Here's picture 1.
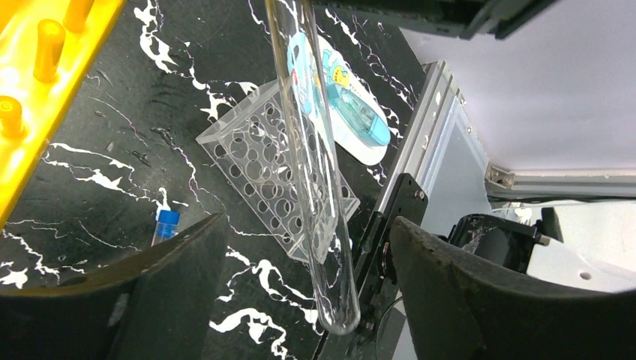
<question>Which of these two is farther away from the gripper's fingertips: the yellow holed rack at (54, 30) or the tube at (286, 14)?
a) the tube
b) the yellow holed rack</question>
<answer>b) the yellow holed rack</answer>
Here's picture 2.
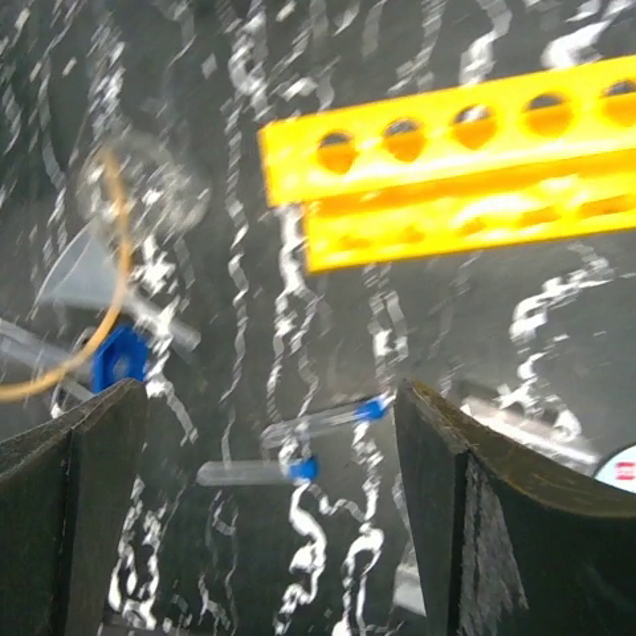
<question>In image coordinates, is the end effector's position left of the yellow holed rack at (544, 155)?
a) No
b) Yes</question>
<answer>b) Yes</answer>
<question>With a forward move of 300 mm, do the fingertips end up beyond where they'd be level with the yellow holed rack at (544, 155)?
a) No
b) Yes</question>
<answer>b) Yes</answer>
